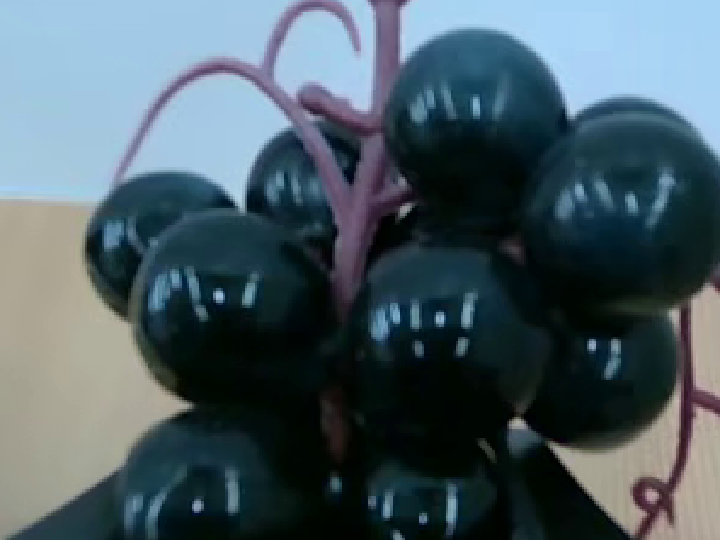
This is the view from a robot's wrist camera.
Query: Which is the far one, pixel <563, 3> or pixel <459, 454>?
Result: pixel <563, 3>
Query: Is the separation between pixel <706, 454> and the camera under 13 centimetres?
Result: nope
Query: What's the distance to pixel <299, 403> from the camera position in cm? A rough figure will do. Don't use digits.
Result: ten centimetres
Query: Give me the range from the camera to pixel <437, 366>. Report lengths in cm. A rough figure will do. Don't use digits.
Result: nine centimetres
